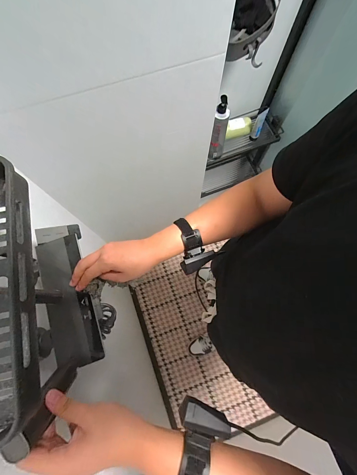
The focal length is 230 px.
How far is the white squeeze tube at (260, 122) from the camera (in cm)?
96.6
